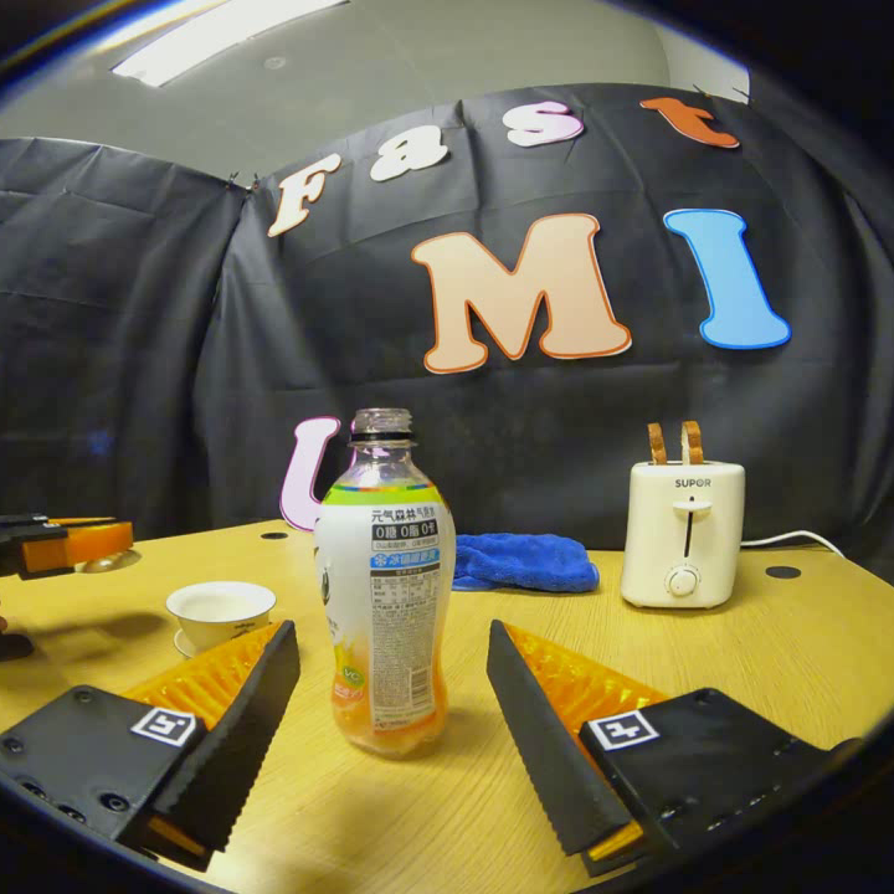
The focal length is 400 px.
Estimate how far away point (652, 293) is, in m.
0.583
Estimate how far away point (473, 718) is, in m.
0.218
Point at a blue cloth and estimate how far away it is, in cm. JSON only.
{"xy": [501, 560], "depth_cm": 53.2}
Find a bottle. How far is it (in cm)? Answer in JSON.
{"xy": [385, 525], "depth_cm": 16.6}
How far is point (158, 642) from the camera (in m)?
0.299
